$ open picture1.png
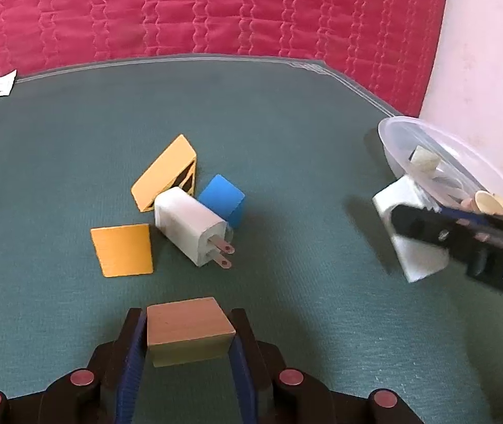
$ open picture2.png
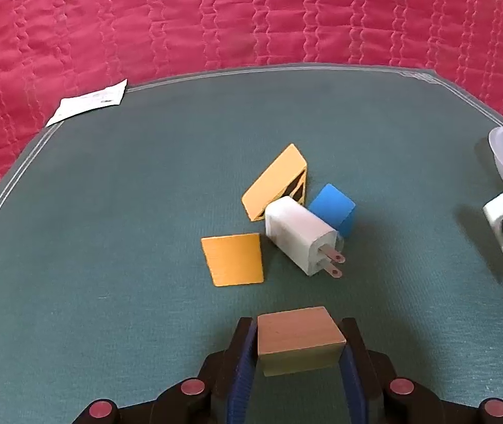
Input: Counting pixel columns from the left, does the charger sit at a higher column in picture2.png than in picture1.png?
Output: yes
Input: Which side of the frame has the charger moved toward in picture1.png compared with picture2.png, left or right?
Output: left
